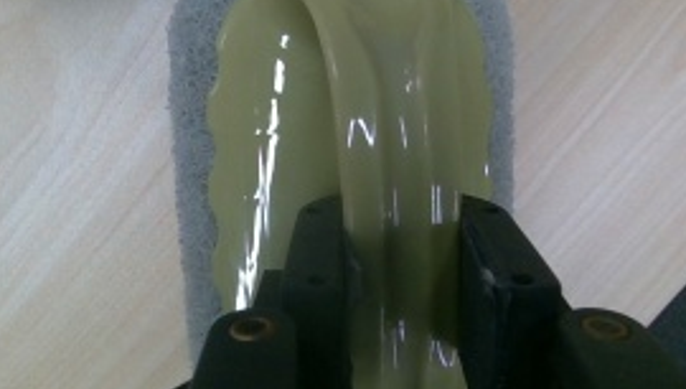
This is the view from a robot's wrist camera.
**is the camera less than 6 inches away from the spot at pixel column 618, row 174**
No.

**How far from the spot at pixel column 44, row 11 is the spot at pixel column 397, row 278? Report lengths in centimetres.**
15.3 centimetres.

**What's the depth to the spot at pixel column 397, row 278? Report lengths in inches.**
3.8 inches.

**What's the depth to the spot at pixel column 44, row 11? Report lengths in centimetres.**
17.9 centimetres.

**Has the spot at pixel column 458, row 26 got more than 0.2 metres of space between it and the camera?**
No.

